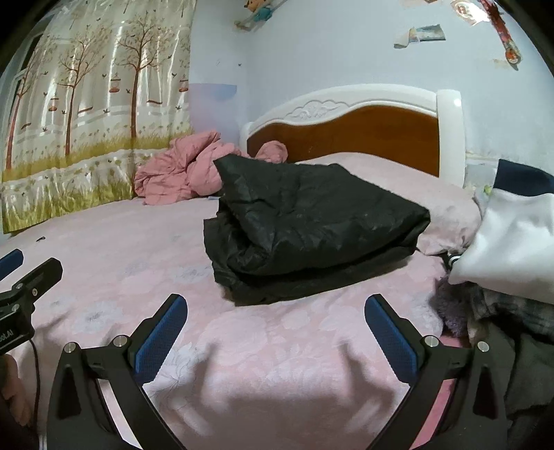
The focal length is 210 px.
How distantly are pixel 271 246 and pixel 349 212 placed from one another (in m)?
0.101

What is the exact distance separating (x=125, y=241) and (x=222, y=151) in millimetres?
653

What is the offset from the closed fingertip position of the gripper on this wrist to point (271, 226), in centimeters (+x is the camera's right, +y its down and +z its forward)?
(-0.6, -4.3, 7.6)

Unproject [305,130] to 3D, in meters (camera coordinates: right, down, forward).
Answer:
(0.152, -0.543, 1.026)

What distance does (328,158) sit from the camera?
25.48 inches

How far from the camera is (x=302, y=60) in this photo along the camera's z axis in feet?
3.143

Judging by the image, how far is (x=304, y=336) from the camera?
170mm

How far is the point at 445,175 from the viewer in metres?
0.538

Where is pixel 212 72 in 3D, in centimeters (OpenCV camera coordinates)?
(-48.7, -122.6, 123.0)

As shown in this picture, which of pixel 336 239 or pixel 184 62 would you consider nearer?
pixel 336 239

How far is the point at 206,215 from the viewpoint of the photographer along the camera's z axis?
2.135 feet

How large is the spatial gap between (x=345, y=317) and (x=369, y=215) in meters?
0.113

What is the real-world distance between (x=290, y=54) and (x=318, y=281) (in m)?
1.437

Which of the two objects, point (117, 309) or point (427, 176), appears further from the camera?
point (427, 176)

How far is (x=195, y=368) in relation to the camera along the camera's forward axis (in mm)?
136

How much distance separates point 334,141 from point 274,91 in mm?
680

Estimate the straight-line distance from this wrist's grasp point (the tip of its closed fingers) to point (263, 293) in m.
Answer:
0.086

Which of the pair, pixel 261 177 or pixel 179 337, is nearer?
pixel 179 337

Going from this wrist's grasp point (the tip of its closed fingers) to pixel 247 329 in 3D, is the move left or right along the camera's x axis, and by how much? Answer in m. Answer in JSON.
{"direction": "left", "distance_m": 0.028}

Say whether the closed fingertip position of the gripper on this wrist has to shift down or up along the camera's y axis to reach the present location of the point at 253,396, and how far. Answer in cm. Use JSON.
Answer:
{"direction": "down", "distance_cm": 7.7}

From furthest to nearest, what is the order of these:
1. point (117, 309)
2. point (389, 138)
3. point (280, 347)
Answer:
point (389, 138) > point (117, 309) > point (280, 347)

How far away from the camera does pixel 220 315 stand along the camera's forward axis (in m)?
0.202

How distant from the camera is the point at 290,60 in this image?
3.357ft

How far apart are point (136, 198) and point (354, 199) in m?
1.248

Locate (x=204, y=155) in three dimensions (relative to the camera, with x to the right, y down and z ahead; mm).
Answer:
(-347, -376, 938)

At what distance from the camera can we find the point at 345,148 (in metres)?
0.857

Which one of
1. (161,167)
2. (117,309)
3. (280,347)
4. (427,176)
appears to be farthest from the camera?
(161,167)
